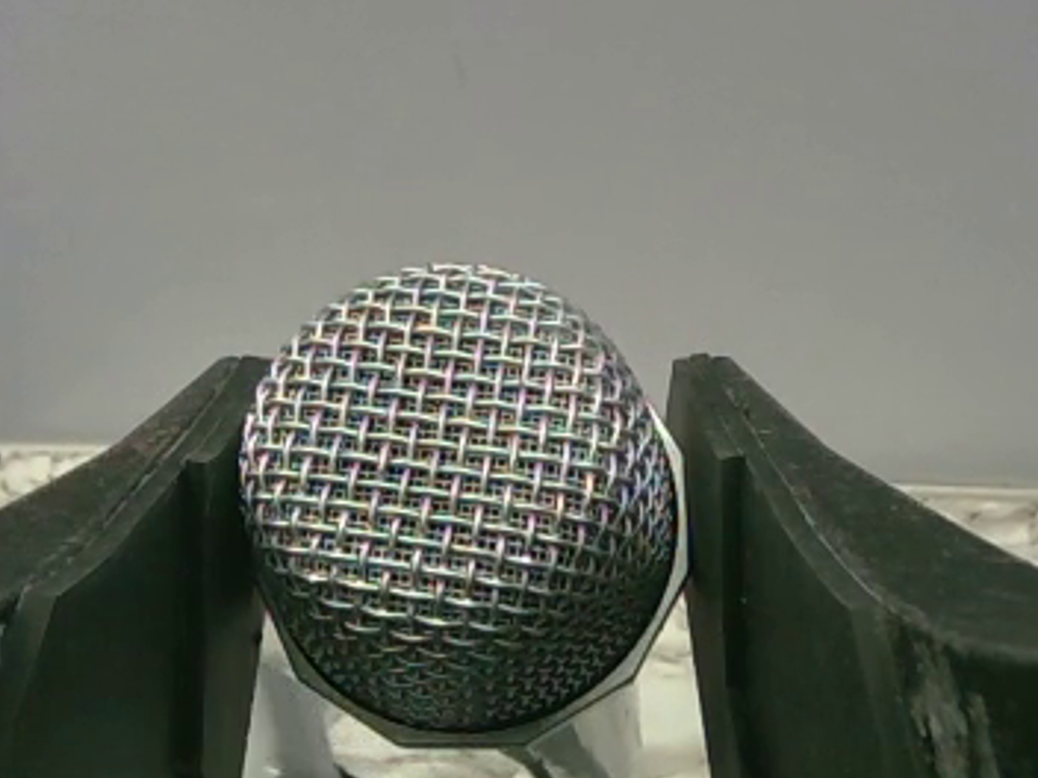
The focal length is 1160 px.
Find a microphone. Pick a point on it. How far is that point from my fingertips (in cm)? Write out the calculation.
Where the fingertips would meet: at (482, 386), depth ≈ 14.9 cm
Microphone: at (458, 470), depth ≈ 10.8 cm
Ahead = object depth − fingertip depth = 10.8 − 14.9 = -4.1 cm
Right of the fingertips ≈ -0.1 cm
Down from the fingertips ≈ 0.2 cm
Straight-line distance = √(ahead² + right² + down²) = √((-4.1)² + (-0.1)² + 0.2²) = 4.1 cm
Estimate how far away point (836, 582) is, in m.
0.077
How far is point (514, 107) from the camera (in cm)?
63.4
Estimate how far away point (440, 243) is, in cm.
71.1
